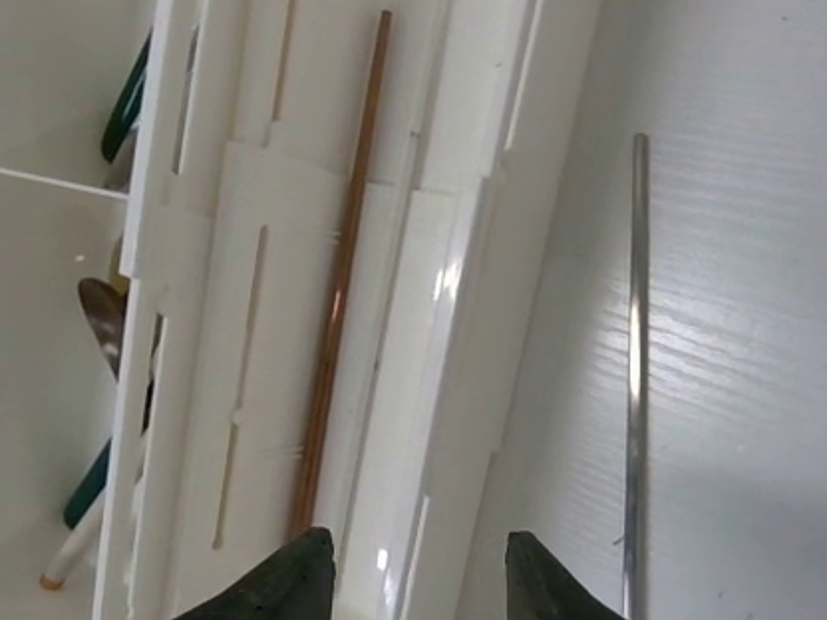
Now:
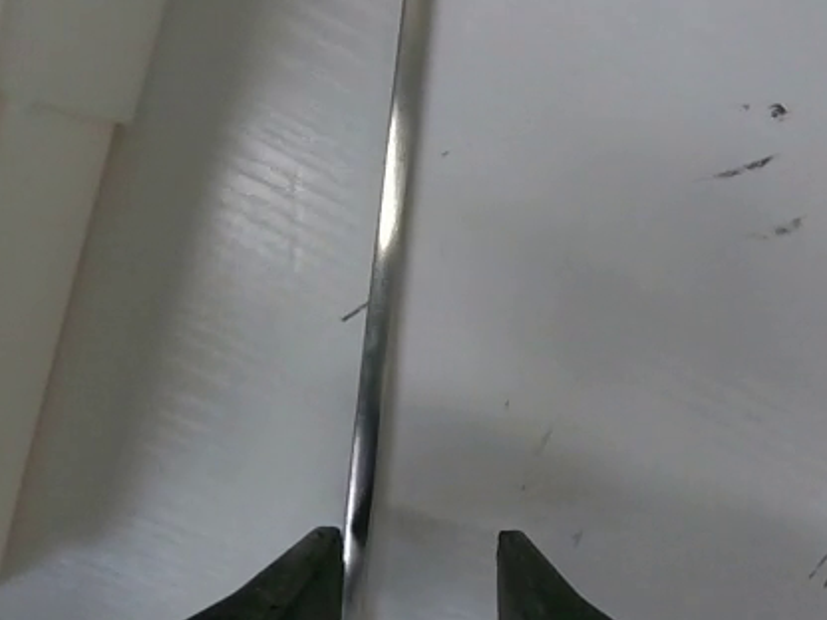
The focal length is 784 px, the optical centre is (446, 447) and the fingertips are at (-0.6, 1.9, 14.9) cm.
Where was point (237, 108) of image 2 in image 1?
[552, 434]
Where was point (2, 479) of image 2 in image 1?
out of view
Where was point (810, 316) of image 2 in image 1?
out of view
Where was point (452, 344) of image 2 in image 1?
[678, 560]
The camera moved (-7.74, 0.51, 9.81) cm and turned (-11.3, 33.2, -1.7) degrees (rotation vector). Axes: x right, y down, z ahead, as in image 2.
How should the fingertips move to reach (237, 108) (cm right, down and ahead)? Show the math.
Match in image 1: (552, 434)
Lens distortion: small
Corrected for the turn = (552, 434) rotated by (11.3, -33.2, 1.7) degrees = (70, 259)
Disparity in x = 70 - 237 = -167 px
Pixels from centre = 70 - 446 = -376 px
Depth = (focal length * move right - pixels from centre * move ahead) / disparity = (784 * (-7.74) - (-376) * 9.81) / (-167) = (-6068.16 - (-3688.56)) / (-167) = -2379.6 / (-167) = 14.2 cm
Right of the camera = (x - centre x) * depth / focal length = (237 - 446) * 14.2 / 784 = -3.8 cm
Down from the camera = (y - centre y) * depth / focal length = (108 - 447) * 14.2 / 784 = -6.1 cm
From the fingertips = (right, down, depth) - fingertips = (-3.8, -6.1, 14.2) - (-0.6, 1.9, 14.9) = (-3.2, -8.0, -0.7) cm
Would closing now pinch that exact spot? no
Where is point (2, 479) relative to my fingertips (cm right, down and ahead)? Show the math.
Match in image 1: out of view, so can't triangulate
Depth by eye ≈ 14.6 cm
Right of the camera = (x - centre x) * depth / focal length = (2 - 446) * 14.6 / 784 = -8.3 cm
Down from the camera = (y - centre y) * depth / focal length = (479 - 447) * 14.6 / 784 = 0.6 cm
From the fingertips = (right, down, depth) - fingertips = (-8.3, 0.6, 14.6) - (-0.6, 1.9, 14.9) = (-7.7, -1.3, -0.3) cm
Would closing now pinch that exact spot? no
